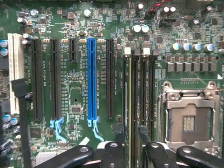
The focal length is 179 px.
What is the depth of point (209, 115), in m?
0.215
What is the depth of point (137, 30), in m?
0.198
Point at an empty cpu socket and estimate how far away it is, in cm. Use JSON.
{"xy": [190, 119], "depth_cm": 21.4}
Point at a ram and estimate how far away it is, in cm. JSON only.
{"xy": [129, 95], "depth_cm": 20.7}
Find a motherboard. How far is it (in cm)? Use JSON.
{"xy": [78, 28], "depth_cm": 20.1}
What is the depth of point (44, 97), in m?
0.203
